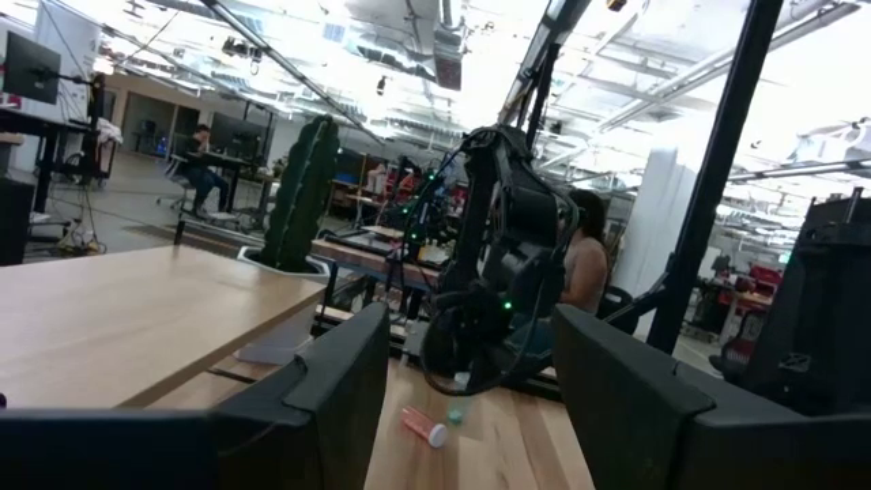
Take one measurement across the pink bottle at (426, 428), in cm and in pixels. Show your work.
Actual size ≈ 6.6 cm
Edge pixels: (402, 415), (446, 440)
Apparent size = √((446 - 402)² + (440 - 415)²) = 51 px
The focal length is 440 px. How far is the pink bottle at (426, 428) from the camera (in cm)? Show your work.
Depth = focal length × actual size / apparent size = 440 × 6.6 / 51 = 56.9 cm
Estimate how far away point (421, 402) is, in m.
0.622
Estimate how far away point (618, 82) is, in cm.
441.7
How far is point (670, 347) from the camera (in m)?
0.732
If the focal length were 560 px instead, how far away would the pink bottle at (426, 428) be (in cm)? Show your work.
Depth = focal length × actual size / apparent size = 560 × 6.6 / 51 = 72.5 cm
